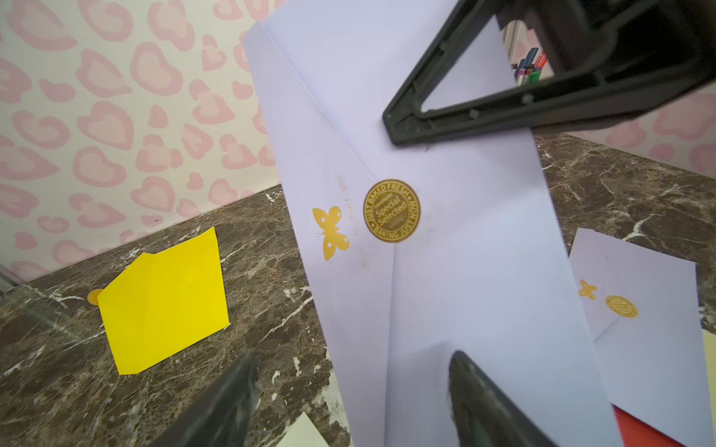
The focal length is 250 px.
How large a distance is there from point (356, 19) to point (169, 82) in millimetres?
459

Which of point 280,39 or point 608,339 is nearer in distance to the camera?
point 280,39

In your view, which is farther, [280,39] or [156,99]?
[156,99]

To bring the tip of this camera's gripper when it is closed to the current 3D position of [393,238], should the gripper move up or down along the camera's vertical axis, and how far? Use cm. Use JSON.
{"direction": "up", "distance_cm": 4.4}

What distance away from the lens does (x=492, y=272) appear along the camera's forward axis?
0.090 metres

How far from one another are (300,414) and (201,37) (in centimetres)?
53.1

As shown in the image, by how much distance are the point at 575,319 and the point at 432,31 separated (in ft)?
0.359

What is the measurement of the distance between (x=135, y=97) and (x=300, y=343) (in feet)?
1.498

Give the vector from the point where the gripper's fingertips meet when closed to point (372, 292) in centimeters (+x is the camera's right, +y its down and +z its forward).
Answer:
(1.0, -2.1, 1.7)

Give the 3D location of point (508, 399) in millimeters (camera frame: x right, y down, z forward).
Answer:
(45, 47, 70)

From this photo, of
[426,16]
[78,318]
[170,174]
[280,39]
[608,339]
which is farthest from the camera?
[170,174]

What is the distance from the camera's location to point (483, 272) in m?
0.091

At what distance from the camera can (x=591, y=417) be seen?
0.271ft

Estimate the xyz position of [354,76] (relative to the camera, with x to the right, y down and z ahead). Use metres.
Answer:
(0.002, -0.062, 0.113)

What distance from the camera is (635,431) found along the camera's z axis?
20.5 cm

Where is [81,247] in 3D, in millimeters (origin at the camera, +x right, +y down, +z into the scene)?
(-528, 46, 491)

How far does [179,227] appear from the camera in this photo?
0.499m

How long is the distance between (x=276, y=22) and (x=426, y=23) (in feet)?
0.248

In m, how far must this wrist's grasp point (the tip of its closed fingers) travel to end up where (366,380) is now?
0.026

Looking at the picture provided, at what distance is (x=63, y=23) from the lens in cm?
34.4

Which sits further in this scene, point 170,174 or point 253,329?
point 170,174

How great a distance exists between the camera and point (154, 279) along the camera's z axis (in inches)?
15.78

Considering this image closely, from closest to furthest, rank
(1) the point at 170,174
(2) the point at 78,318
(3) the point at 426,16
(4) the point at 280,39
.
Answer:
(3) the point at 426,16 < (4) the point at 280,39 < (2) the point at 78,318 < (1) the point at 170,174

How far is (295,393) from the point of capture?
263 mm

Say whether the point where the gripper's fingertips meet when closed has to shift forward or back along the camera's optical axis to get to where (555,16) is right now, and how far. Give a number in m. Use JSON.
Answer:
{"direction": "back", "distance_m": 0.020}

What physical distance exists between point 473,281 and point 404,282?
0.026 m

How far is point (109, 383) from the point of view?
297 mm
